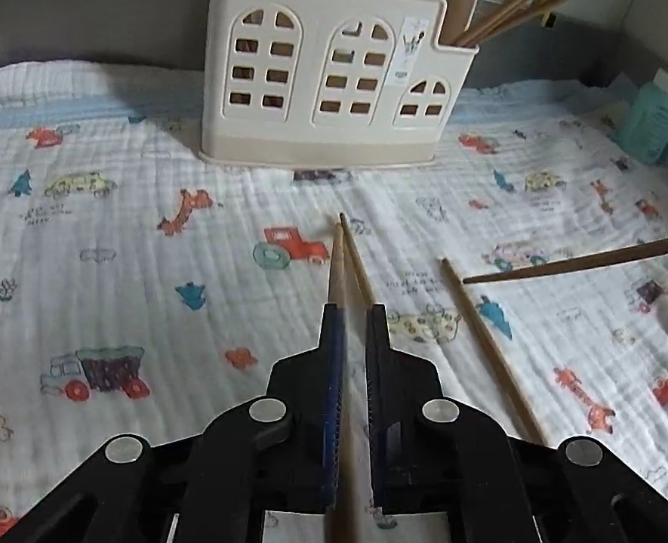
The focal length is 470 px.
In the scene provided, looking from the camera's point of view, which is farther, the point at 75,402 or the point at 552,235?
the point at 552,235

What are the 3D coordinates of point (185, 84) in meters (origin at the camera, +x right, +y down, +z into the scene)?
(-0.133, -0.160, 0.369)

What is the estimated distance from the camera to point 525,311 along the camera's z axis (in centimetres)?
28.3

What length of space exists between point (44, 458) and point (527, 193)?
0.390m

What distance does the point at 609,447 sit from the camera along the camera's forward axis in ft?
0.725

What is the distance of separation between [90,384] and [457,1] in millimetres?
355

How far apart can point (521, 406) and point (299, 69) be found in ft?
0.791

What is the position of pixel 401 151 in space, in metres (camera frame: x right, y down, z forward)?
(0.052, -0.093, 0.351)

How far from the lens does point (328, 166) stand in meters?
0.340

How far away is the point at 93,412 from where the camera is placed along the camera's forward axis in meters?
0.186

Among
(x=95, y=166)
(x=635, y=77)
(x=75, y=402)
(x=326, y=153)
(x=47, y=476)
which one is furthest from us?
(x=635, y=77)

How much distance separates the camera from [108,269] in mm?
238

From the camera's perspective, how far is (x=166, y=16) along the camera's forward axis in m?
0.336

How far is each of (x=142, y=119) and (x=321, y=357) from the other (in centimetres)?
30.7

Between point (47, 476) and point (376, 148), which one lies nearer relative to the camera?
point (47, 476)

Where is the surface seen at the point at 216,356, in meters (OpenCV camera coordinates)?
(-0.058, 0.042, 0.222)

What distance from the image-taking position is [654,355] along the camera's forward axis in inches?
10.65

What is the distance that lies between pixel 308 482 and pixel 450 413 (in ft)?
0.093

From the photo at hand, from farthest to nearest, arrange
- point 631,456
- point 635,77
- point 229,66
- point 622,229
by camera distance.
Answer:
point 635,77 → point 622,229 → point 229,66 → point 631,456

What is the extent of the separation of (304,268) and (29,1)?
0.318 metres

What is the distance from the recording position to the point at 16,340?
0.195 m

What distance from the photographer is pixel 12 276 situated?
0.711 ft

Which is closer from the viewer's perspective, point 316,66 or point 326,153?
point 316,66
